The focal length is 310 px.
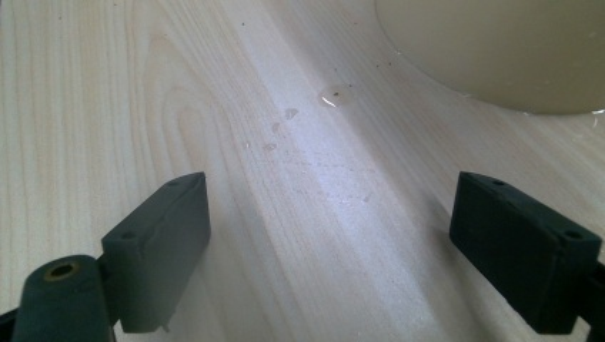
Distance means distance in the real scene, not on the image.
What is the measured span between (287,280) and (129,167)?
7.3 cm

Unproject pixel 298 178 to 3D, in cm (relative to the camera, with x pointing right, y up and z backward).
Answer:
(-0.1, -0.3, -11.3)

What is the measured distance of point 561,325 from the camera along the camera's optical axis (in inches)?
2.43

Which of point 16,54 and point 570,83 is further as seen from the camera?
point 16,54

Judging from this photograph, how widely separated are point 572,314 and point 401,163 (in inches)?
2.56

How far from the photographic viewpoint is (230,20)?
15.7cm

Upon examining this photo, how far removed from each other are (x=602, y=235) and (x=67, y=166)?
190 mm

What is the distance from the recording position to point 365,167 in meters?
0.115

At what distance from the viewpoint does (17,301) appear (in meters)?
0.083

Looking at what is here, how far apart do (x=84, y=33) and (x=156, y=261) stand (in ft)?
0.486

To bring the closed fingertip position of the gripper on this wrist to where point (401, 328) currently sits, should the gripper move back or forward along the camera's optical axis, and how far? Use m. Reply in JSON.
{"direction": "back", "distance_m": 0.023}

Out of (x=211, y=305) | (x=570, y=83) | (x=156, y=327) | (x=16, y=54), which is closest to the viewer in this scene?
(x=156, y=327)

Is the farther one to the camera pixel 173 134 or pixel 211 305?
pixel 173 134

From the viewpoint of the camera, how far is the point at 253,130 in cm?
12.4

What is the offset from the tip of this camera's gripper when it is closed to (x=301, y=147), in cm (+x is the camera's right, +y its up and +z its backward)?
(-0.9, 1.5, -0.7)

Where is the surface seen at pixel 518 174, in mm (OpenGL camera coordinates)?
(79, -1, -113)

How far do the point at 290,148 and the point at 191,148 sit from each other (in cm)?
3.8

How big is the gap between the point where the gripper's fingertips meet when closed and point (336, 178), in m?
0.005

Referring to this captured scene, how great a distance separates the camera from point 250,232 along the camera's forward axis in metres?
0.103

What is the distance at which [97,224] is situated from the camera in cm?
10.5

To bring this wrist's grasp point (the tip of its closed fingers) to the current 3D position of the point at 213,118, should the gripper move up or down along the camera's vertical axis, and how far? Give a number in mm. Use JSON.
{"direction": "up", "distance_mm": 28}

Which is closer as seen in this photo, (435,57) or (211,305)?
(211,305)

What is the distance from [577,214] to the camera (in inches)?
4.14

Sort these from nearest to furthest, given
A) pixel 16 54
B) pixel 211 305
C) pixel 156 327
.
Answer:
pixel 156 327, pixel 211 305, pixel 16 54

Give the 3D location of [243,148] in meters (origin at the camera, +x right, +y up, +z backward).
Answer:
(-0.022, 0.008, -0.119)

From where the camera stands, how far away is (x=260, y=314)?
91 mm

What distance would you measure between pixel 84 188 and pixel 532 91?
0.174m
